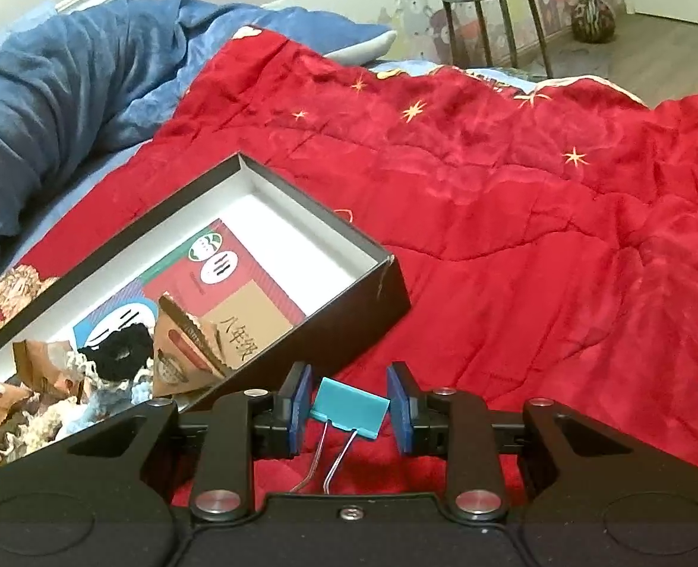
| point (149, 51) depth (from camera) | 66 cm. |
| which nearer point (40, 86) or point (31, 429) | Point (31, 429). |
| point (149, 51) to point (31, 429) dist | 68 cm. |
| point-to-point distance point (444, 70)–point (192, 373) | 36 cm. |
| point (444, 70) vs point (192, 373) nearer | Point (192, 373). |
